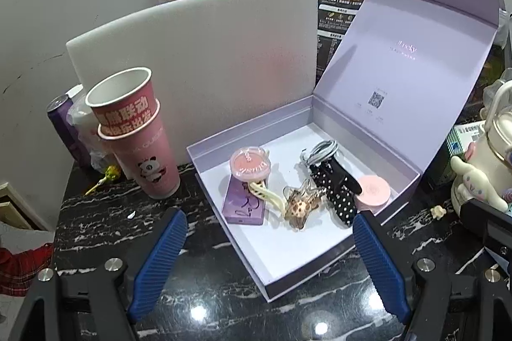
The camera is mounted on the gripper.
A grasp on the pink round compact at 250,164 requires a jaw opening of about 0.051 m.
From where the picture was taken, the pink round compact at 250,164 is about 0.323 m away.
